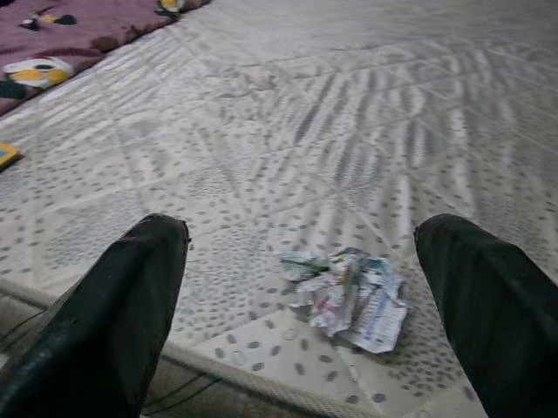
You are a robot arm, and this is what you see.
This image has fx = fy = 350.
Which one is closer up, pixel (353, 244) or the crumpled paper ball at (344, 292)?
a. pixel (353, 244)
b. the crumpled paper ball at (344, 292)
b
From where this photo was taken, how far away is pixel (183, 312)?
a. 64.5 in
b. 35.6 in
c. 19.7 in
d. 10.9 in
d
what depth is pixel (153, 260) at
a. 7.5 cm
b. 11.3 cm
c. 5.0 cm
a
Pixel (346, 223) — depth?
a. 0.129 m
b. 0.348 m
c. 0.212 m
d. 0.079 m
b
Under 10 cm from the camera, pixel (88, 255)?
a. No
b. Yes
a
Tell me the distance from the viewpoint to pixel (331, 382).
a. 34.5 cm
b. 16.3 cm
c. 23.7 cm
c
